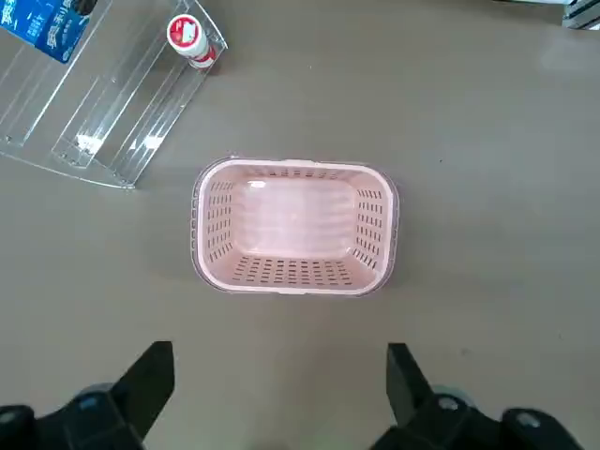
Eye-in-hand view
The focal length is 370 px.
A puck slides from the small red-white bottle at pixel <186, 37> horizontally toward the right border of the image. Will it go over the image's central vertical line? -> yes
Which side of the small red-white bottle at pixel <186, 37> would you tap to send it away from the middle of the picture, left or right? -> right
